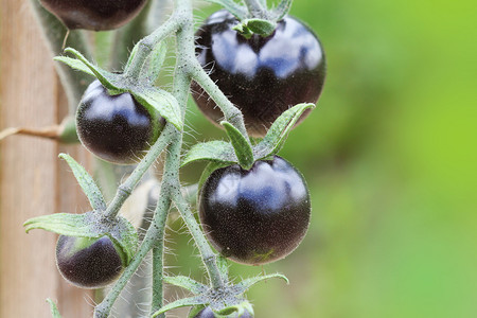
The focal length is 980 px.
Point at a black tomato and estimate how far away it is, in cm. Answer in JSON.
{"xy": [259, 69], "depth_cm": 30.4}
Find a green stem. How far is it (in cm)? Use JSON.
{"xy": [139, 172], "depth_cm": 25.7}
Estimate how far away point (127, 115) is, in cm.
26.3
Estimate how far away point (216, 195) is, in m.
0.268
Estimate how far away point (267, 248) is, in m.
0.271
